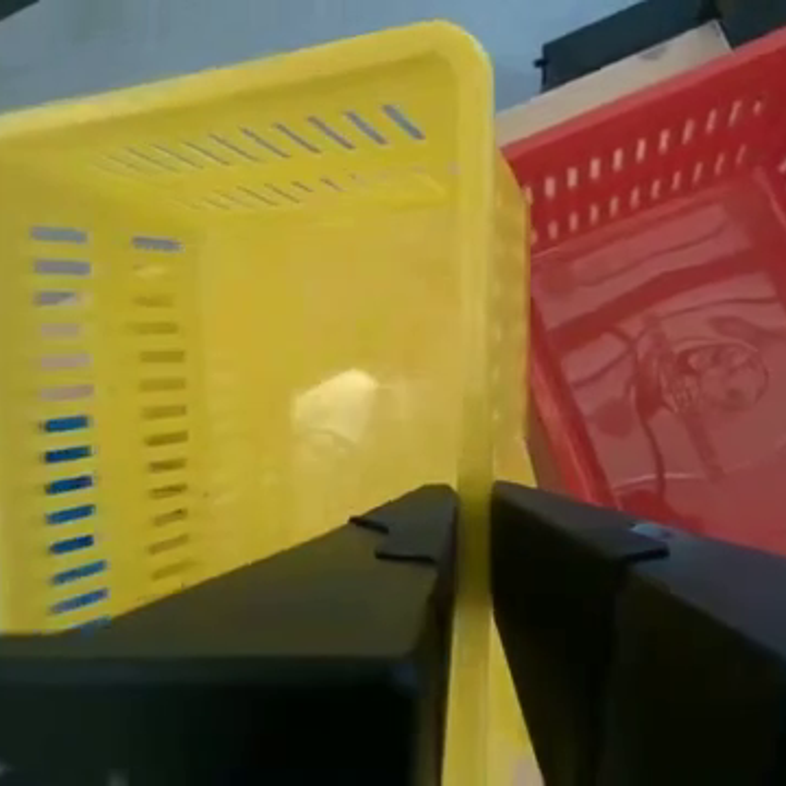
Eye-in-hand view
Am I, at my fingertips, closer than 19 centimetres to the yellow basket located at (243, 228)? Answer yes or no.
Answer:
yes
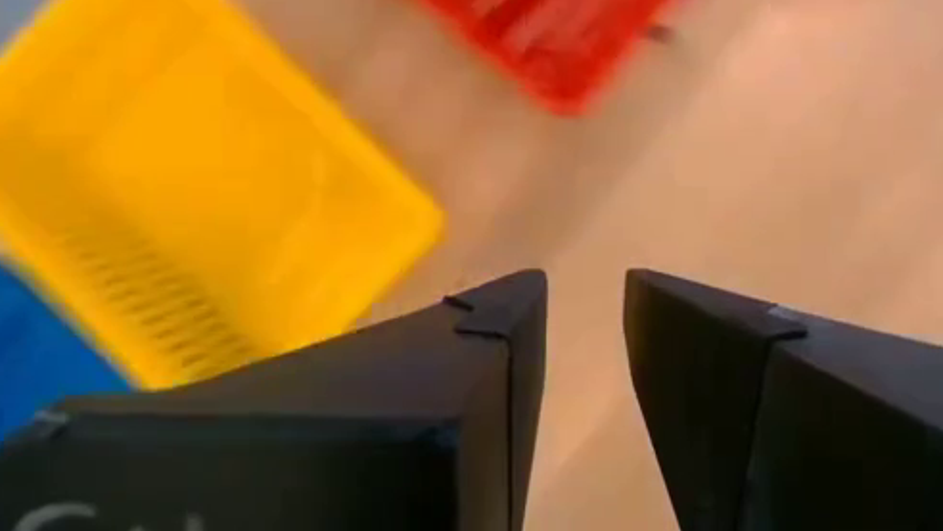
Am I, at my fingertips, closer than 40 centimetres to the blue basket located at (2, 359)? Answer yes or no.
Answer:
yes
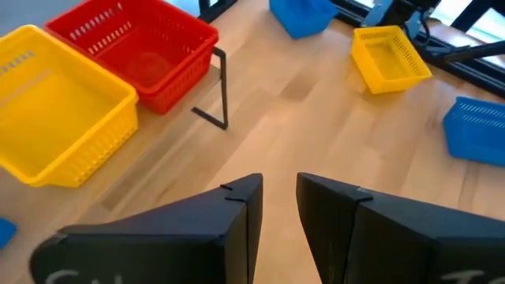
Am I, at my fingertips, closer than 70 centimetres to the yellow basket located at (69, 113)? Answer yes or no.
Answer:
yes
